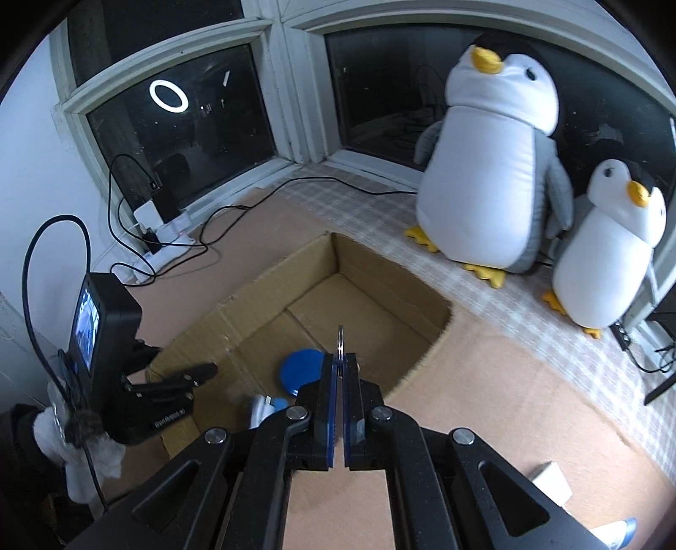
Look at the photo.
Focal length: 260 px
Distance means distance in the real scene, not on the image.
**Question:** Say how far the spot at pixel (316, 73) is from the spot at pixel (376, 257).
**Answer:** roughly 443 mm

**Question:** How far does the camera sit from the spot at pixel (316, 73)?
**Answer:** roughly 391 mm

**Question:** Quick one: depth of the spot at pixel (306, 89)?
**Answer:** roughly 421 mm

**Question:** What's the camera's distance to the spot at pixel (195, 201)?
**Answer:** roughly 482 mm

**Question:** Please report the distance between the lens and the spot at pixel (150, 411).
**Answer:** roughly 147 mm

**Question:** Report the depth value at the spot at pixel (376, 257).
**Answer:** roughly 256 mm

